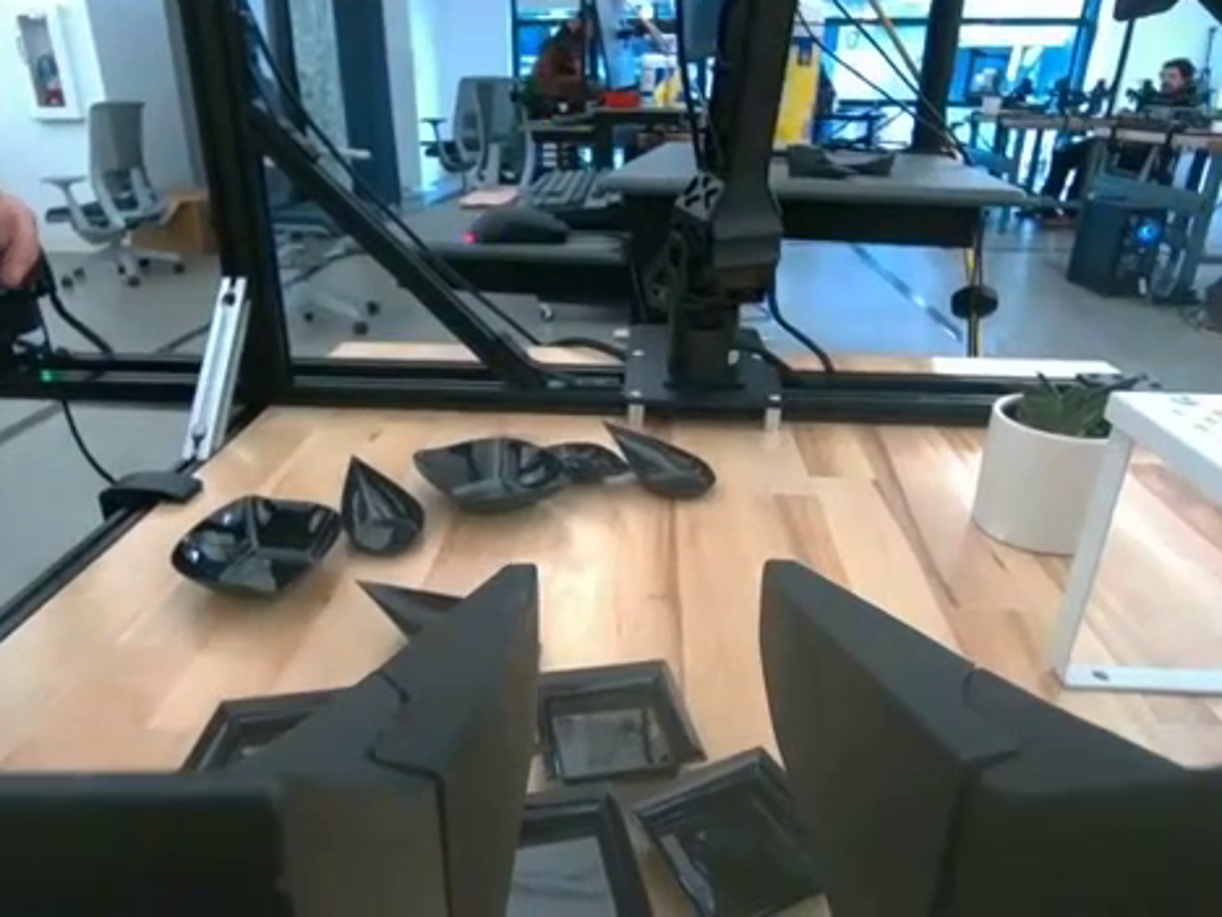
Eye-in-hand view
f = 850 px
In camera terms, the target is the glossy black leaf-shaped plate seen at [251, 549]: what left/right, up/down and forward/back move should the dark teardrop plate seen at [385, 515] make to get there? [cm]
6.2 left, 1.5 down and 4.8 back
With the gripper camera view in mind, would the glossy black leaf-shaped plate seen at [251, 549] be narrower than 9.8 cm?
yes
